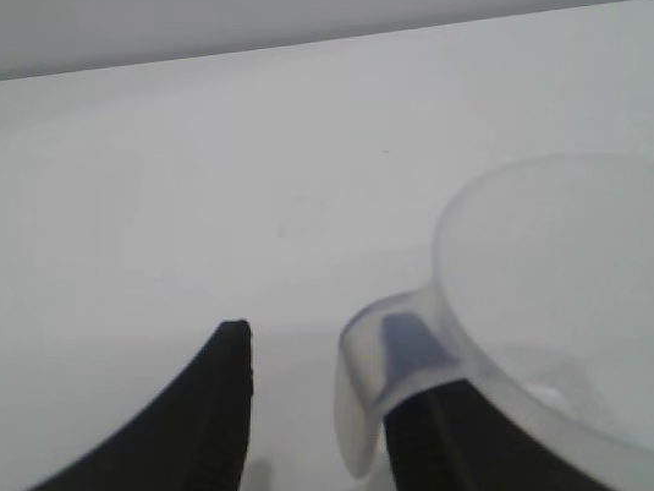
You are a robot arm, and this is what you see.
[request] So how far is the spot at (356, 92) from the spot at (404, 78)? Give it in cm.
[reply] 2.6 cm
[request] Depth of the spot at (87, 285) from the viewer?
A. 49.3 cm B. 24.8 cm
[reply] B
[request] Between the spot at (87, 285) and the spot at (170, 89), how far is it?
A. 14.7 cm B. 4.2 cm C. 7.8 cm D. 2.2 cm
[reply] A
